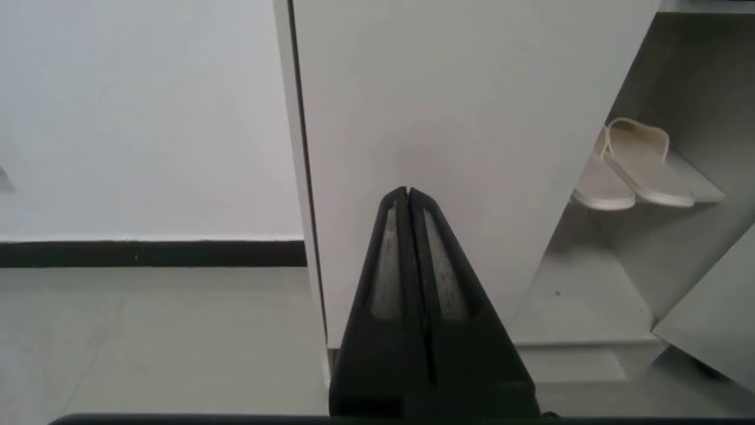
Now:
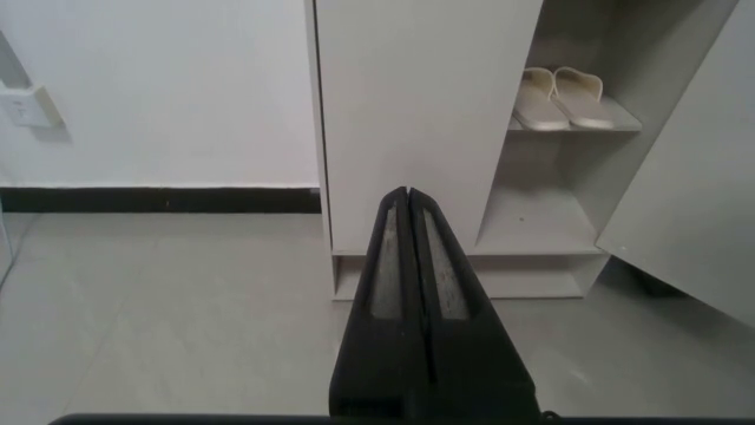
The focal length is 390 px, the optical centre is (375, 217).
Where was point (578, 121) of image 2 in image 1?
[646, 194]
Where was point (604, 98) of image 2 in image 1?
[670, 156]
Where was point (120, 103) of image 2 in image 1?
[71, 148]
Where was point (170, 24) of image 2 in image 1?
[124, 58]
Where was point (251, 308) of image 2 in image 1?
[228, 399]
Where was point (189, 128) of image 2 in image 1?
[156, 176]
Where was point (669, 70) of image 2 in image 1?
out of view
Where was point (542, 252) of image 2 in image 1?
[584, 340]
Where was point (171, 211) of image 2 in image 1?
[140, 266]
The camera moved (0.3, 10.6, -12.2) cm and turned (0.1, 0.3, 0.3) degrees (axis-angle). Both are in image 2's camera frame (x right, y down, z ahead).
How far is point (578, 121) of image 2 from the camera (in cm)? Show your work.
Same point in image 1: (646, 194)
Lens distortion: small
Corrected for the turn = (646, 194) rotated by (-0.1, -0.3, -0.3) degrees = (643, 193)
Disparity in y = 193 - 121 = 72 px
Pixels from centre = 193 - 217 = -24 px
Depth = (focal length * move down - pixels from centre * move ahead) / disparity = (390 * 10.6 - (-24) * (-12.2)) / 72 = (4134 - 292.8) / 72 = 3841.2 / 72 = 53.3 cm
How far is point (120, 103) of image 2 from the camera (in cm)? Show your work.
Same point in image 1: (71, 148)
Lens distortion: small
Corrected for the turn = (71, 148) rotated by (-0.1, -0.3, -0.3) degrees = (67, 150)
Disparity in x = 67 - 120 = -53 px
Pixels from centre = 67 - 375 = -308 px
Depth = (focal length * move right - pixels from centre * move ahead) / disparity = (390 * 0.3 - (-308) * (-12.2)) / (-53) = (117 - 3757.6) / (-53) = -3640.6 / (-53) = 68.7 cm
